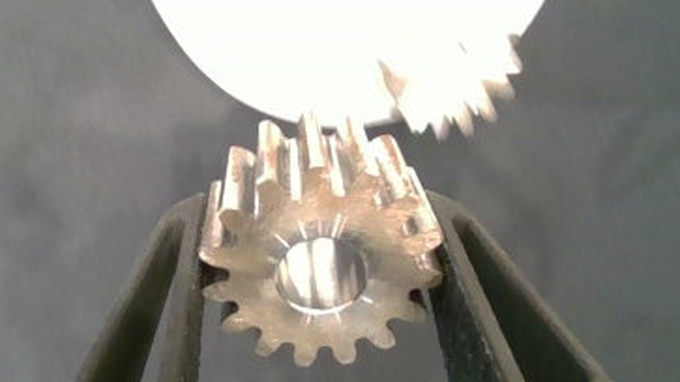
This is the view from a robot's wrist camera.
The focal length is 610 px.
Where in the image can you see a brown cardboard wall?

Not found

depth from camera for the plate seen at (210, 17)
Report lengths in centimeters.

21.1

